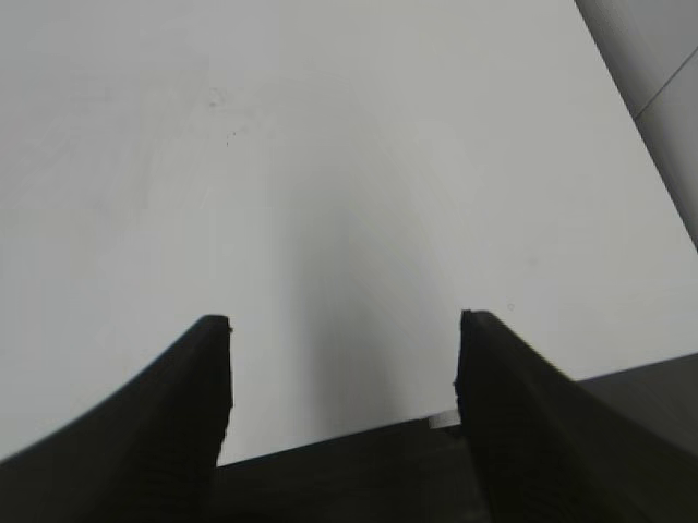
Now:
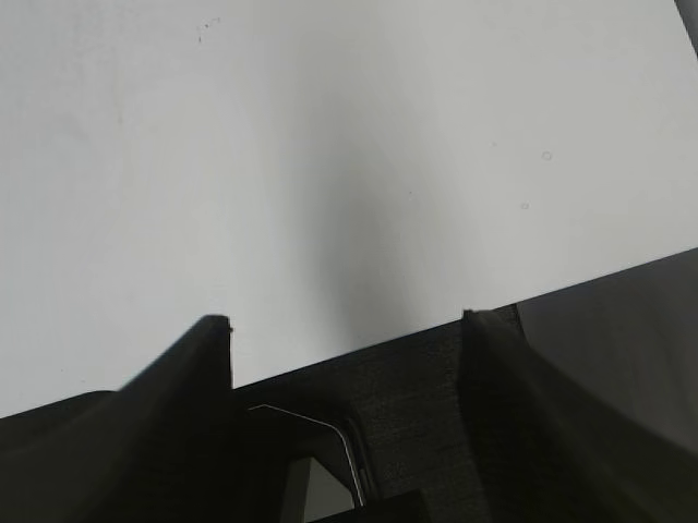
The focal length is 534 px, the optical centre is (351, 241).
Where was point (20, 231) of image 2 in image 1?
[31, 296]
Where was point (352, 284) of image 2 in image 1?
[340, 369]
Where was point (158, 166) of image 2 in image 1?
[170, 245]
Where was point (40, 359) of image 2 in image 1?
[24, 422]
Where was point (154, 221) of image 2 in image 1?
[158, 295]
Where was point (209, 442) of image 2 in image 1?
on the gripper
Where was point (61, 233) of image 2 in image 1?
[69, 301]
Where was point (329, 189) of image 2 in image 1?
[326, 276]
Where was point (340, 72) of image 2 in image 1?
[344, 177]
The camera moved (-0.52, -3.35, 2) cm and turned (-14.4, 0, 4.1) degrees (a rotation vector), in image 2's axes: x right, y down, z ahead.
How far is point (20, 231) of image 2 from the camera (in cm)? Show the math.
Same point in image 1: (31, 296)
Lens distortion: small
Without the rotation = (31, 296) rotated by (14.4, 0, -4.1) degrees = (31, 184)
Shift in y = 184 - 231 = -47 px
Pixels from centre = 184 - 241 = -57 px
Depth = (focal length * move down - pixels from centre * move ahead) / shift = (534 * (-3.35) - (-57) * 2) / (-47) = (-1788.9 - (-114)) / (-47) = -1674.9 / (-47) = 35.6 cm
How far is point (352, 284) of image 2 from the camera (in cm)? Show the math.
Same point in image 1: (340, 369)
Lens distortion: small
Without the rotation = (340, 369) rotated by (14.4, 0, -4.1) degrees = (344, 233)
Shift in y = 233 - 284 = -51 px
Pixels from centre = 233 - 241 = -8 px
Depth = (focal length * move down - pixels from centre * move ahead) / shift = (534 * (-3.35) - (-8) * 2) / (-51) = (-1788.9 - (-16)) / (-51) = -1772.9 / (-51) = 34.8 cm
